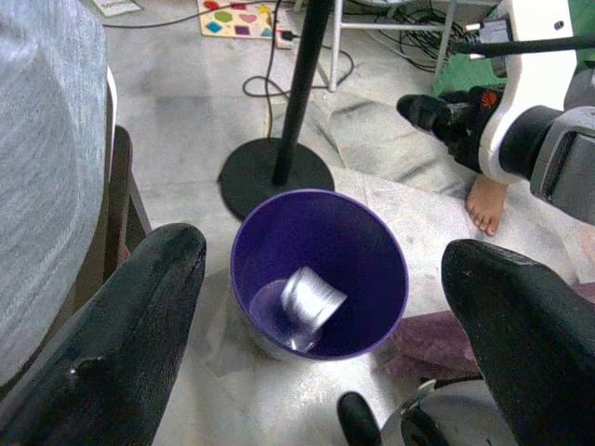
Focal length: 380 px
(1) Compared with the spot at [4, 71], is the spot at [241, 150] closer to the camera? (yes/no)
Solution: no
(2) What's the camera-distance offset of the spot at [547, 238] beyond the spot at [23, 304]? Answer in a sentence.
Solution: The spot at [547, 238] is more remote from the camera than the spot at [23, 304] by 97.3 centimetres.
(3) What's the range from the camera to the spot at [534, 400]? Answer in a sentence.
Solution: The range from the camera to the spot at [534, 400] is 6.7 centimetres.
(4) What's the camera depth reading for the spot at [59, 160]? Answer in a sentence.
Solution: Relative to the camera, the spot at [59, 160] sits at a depth of 16.1 centimetres.
(5) how far apart the spot at [547, 238] and the spot at [4, 71]
Answer in a sentence.
Solution: The distance from the spot at [547, 238] to the spot at [4, 71] is 130.0 centimetres.
(6) Compute the depth of the spot at [475, 219] in camera coordinates. Answer in a sentence.
Solution: The depth at the spot at [475, 219] is 107.6 centimetres.
(7) How far apart are the spot at [475, 219] and the spot at [59, 160] in real space, point to point? Answer in a sentence.
Solution: The spot at [475, 219] and the spot at [59, 160] sit about 109.6 centimetres from each other.
